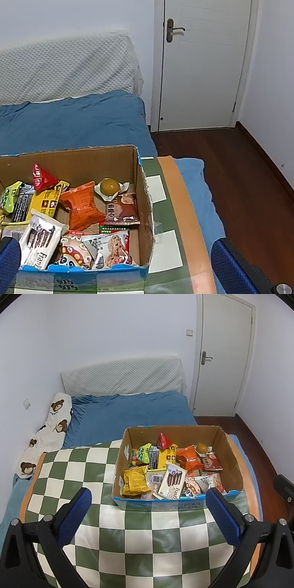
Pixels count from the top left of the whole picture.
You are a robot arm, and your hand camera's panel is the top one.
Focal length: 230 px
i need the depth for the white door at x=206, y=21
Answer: 5.4 ft
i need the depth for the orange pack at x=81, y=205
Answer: 1.4 ft
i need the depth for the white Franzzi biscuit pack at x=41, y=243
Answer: 1.1 ft
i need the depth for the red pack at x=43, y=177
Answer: 1.5 ft
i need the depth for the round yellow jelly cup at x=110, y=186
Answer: 1.6 ft
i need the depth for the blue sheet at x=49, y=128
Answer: 4.3 ft
